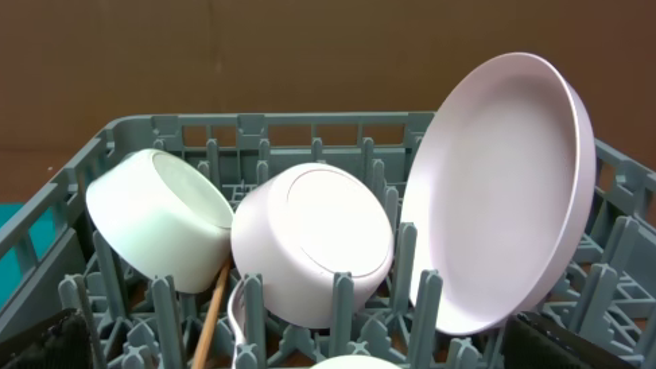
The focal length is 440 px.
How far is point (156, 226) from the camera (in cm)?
28.4
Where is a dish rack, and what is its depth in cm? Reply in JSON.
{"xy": [640, 296], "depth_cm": 34.0}
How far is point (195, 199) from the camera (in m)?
0.32
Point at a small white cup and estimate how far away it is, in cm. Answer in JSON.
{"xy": [158, 208], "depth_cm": 28.5}
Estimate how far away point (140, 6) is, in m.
0.56
